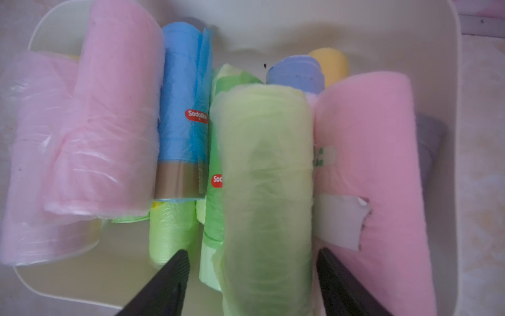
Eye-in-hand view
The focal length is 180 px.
**What is the depth gap between the gripper fingertips and the pale green roll near (267, 178), along the approach direction only in millimeters? No need to be exact. Reply in plain English.**
Ignoring sideways offset, the pale green roll near (267, 178) is ahead of the fingertips along the approach axis by 6 millimeters.

**to point at the pale green roll near (267, 178) how must the gripper move in left right and up down
In millimeters, please. No need to be exact. Reply in plain English.**
Lining the jaws up with the pale green roll near (267, 178) requires a translation of 8 millimeters to the right and 44 millimeters up.

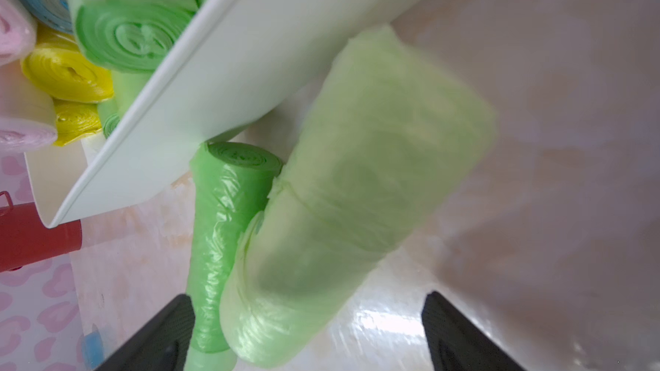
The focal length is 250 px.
**to point at the pale green roll near (354, 189) how must the gripper move in left right and up down
In millimeters, please. No need to be exact. Reply in plain English.**
Lining the jaws up with the pale green roll near (354, 189) requires a translation of 15 millimeters to the right and 49 millimeters up.

